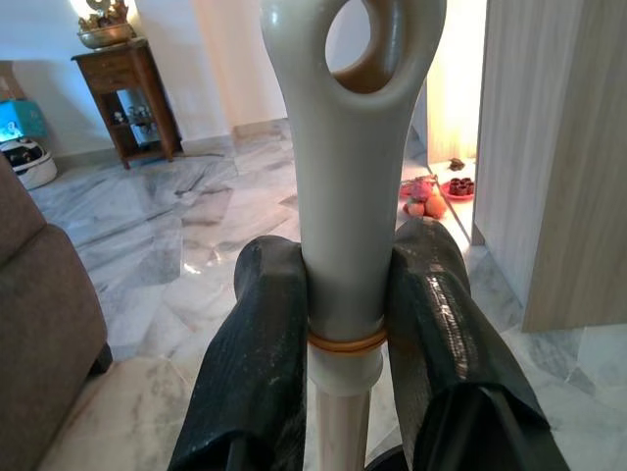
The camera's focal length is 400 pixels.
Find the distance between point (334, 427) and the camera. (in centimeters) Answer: Roughly 12.2 centimeters
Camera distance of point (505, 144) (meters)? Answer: Roughly 0.958 meters
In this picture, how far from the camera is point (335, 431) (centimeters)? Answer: Roughly 12.4 centimeters
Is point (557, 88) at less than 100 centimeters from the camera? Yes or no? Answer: Yes
